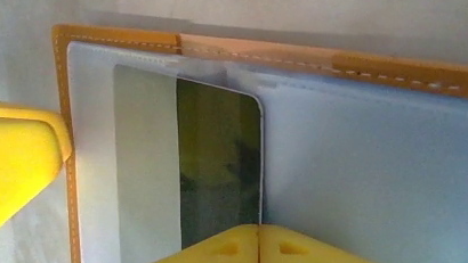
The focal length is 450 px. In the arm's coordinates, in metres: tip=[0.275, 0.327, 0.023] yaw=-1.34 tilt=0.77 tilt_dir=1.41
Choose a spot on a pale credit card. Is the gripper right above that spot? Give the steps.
Pale credit card: at (187, 166)
Where the gripper would land: (289, 229)
Offset right in the picture ≈ -0.024 m
Offset up in the picture ≈ 0.011 m
Picture right, in the arm's axes = (cos(yaw), sin(yaw)) = (cos(-1.34), sin(-1.34)) = (0.229, -0.973)
Picture up, in the arm's axes = (-sin(yaw), cos(yaw)) = (0.973, 0.229)
Move = offset right × picture right + offset up × picture up = -0.024 × (0.229, -0.973) + 0.011 × (0.973, 0.229) = (0.005, 0.026) m
New position = tip + move = (0.275, 0.327) + (0.005, 0.026) = (0.280, 0.353) m
Length of the move = √(0.005² + 0.026²) = 0.026 m
Lined up (within 0.02 m)? 0.026 ≥ 0.02, so no
